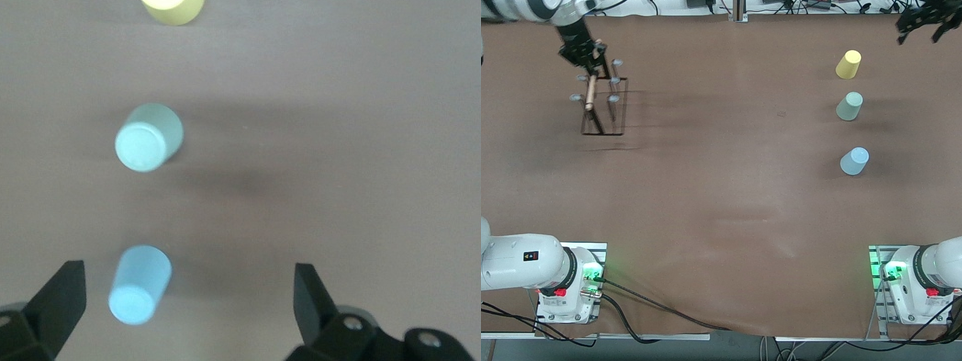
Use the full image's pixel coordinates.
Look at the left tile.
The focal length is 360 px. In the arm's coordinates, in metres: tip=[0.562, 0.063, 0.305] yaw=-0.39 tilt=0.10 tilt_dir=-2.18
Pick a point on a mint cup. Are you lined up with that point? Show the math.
Mint cup: pixel (149, 138)
Going straight down, the gripper lands at: (211, 136)
Offset right in the image: about -0.065 m
Offset up in the image: about 0.016 m
Image right, in the arm's axes = (cos(yaw), sin(yaw)) = (cos(-0.39), sin(-0.39)) = (0.925, -0.380)
Image up, in the arm's axes = (-sin(yaw), cos(yaw)) = (0.380, 0.925)
Move = offset right * image right + offset up * image up = -0.065 * (0.925, -0.380) + 0.016 * (0.380, 0.925) = (-0.054, 0.040) m
New position = tip + move = (0.562, 0.063) + (-0.054, 0.040) = (0.508, 0.103) m
Distance to move = sqrt((-0.054)^2 + 0.040^2) = 0.067 m
Lined up (within 0.02 m)? 0.067 >= 0.02, so no
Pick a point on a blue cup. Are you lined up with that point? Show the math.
Blue cup: pixel (140, 285)
Going straight down, the gripper lands at: (211, 136)
Offset right in the image: about -0.090 m
Offset up in the image: about -0.173 m
Image right, in the arm's axes = (cos(yaw), sin(yaw)) = (cos(-0.39), sin(-0.39)) = (0.925, -0.380)
Image up, in the arm's axes = (-sin(yaw), cos(yaw)) = (0.380, 0.925)
Move = offset right * image right + offset up * image up = -0.090 * (0.925, -0.380) + (-0.173) * (0.380, 0.925) = (-0.149, -0.126) m
New position = tip + move = (0.562, 0.063) + (-0.149, -0.126) = (0.413, -0.063) m
Distance to move = sqrt((-0.149)^2 + (-0.126)^2) = 0.195 m
Lined up (within 0.02 m)? 0.195 >= 0.02, so no
